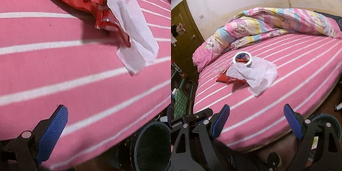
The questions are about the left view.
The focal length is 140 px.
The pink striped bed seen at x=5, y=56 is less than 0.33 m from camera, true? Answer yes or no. yes
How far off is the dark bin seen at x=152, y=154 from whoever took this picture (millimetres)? Around 610 mm.
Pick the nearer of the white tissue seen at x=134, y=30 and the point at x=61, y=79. The point at x=61, y=79, by the look of it.
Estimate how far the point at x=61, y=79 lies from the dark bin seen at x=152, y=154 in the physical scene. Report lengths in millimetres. Somewhere around 665 mm.
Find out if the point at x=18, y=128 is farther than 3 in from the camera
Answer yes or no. yes
